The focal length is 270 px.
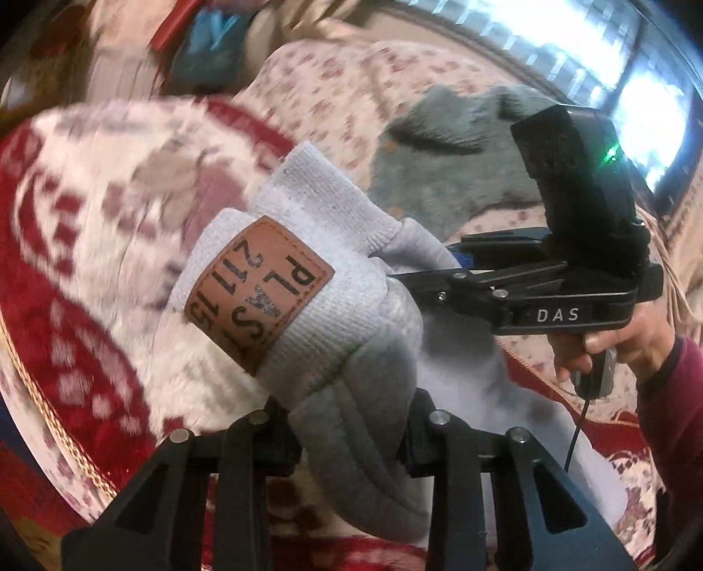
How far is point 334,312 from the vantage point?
0.282 ft

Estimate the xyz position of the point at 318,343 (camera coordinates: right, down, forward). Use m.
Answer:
(-0.010, 0.015, 0.082)

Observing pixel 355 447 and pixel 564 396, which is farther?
pixel 564 396

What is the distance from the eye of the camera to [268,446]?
70mm

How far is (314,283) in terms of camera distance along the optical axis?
0.091 meters

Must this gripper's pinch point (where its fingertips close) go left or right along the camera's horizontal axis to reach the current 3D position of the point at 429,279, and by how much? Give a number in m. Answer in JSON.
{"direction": "right", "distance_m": 0.040}

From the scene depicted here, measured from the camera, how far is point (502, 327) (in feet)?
0.353

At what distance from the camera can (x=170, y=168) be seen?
21.1 cm

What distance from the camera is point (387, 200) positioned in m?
0.449

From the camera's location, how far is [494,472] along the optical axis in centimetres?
6.4

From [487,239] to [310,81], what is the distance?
569 millimetres

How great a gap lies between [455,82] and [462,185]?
0.252m

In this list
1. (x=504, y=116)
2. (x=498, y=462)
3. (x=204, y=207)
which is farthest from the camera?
(x=504, y=116)

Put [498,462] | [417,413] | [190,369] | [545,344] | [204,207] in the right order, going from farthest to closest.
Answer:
1. [545,344]
2. [204,207]
3. [190,369]
4. [417,413]
5. [498,462]

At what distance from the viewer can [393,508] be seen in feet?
0.261

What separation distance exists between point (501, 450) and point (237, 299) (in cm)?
10.0

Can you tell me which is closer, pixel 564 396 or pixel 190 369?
pixel 190 369

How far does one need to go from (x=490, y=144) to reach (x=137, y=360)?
59.8 centimetres

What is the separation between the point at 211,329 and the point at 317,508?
0.487ft

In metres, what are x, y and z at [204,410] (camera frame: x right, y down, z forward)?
(-0.105, 0.083, 0.161)

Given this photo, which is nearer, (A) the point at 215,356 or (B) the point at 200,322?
(B) the point at 200,322

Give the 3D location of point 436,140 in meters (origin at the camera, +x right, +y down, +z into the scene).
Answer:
(0.153, -0.276, 0.406)

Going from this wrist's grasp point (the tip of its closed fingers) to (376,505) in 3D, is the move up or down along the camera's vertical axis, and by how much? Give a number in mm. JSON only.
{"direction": "down", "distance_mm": 44}

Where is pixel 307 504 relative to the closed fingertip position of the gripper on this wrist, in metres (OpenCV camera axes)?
(-0.029, 0.108, 0.012)

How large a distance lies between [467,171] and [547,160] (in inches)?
13.83

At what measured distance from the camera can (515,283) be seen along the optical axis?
0.104 metres

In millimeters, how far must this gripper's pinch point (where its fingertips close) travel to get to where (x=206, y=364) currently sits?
130
